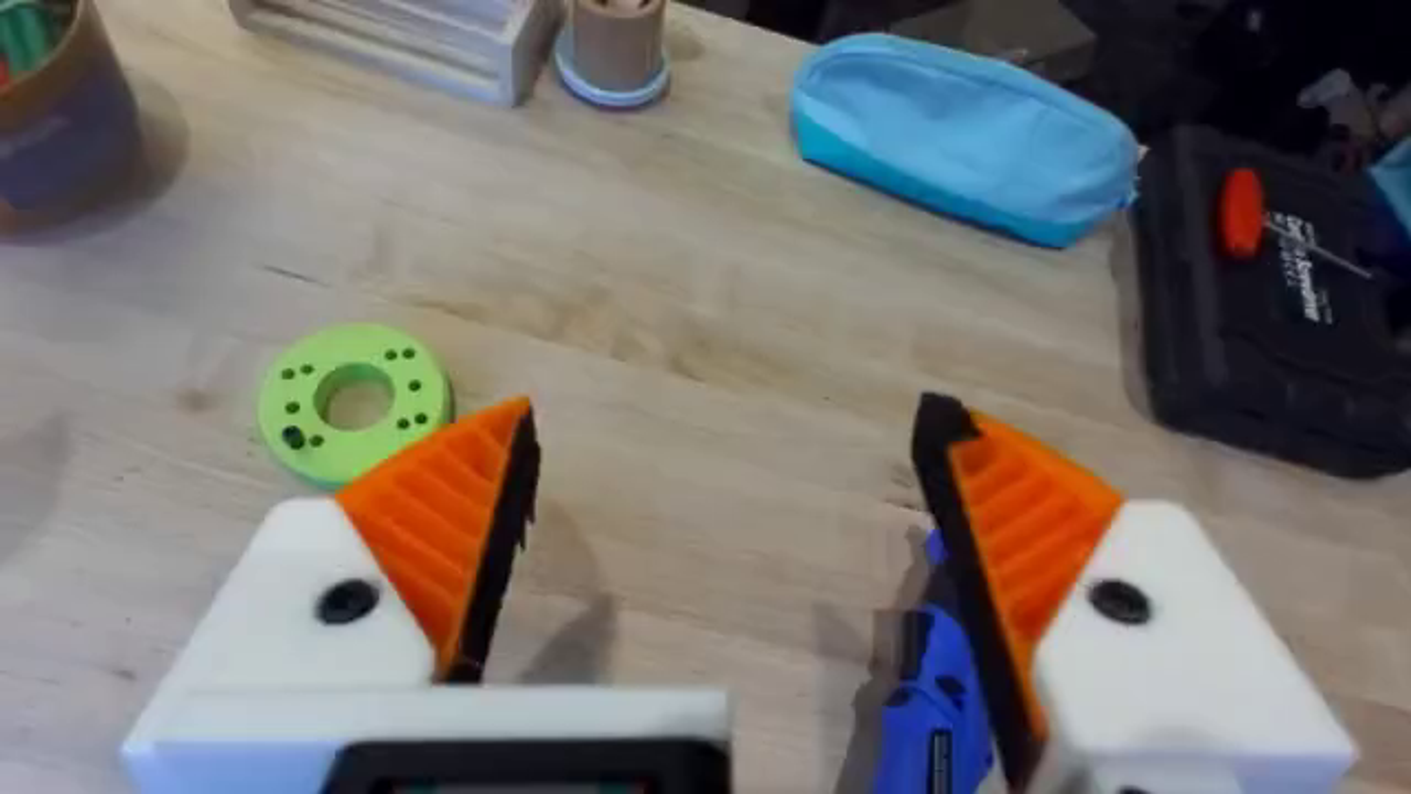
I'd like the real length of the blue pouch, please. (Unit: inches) The estimated length of the blue pouch is 9.5 in.
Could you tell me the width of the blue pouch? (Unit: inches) Measured across, the blue pouch comes to 4.1 in.
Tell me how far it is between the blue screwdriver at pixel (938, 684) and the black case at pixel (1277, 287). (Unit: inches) The distance of the blue screwdriver from the black case is about 13.9 in.
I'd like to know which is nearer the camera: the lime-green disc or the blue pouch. From the camera's viewpoint, the closer of the lime-green disc and the blue pouch is the lime-green disc.
